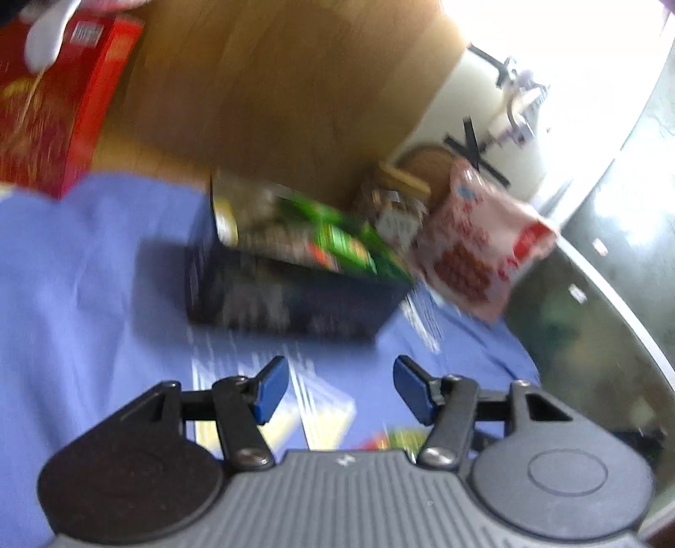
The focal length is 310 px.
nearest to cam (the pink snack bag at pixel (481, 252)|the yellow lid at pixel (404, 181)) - the yellow lid
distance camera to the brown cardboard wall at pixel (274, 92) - 34.2 centimetres
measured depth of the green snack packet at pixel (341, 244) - 32.7 centimetres
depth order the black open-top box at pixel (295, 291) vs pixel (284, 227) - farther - pixel (284, 227)
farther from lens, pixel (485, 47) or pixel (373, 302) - pixel (485, 47)
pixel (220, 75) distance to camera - 30.1 centimetres
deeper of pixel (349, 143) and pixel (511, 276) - pixel (511, 276)
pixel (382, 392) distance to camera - 28.6 centimetres
